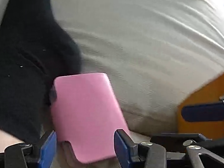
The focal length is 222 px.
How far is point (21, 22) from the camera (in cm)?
21.6
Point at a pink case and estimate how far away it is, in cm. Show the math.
Location: (86, 116)
Opposite edges: (54, 126), (120, 108)
Size in the image = sqrt((120 - 54)^2 + (126 - 108)^2) = 68 px
Actual size ≈ 6.8 cm
Distance = focal length * actual size / size in the image = 222 * 6.8 / 68 = 22.2 cm
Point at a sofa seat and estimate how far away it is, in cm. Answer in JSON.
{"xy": [145, 27], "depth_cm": 34.1}
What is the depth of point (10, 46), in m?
0.201
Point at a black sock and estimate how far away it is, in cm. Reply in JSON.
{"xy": [26, 51], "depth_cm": 20.8}
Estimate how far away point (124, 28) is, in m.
0.324
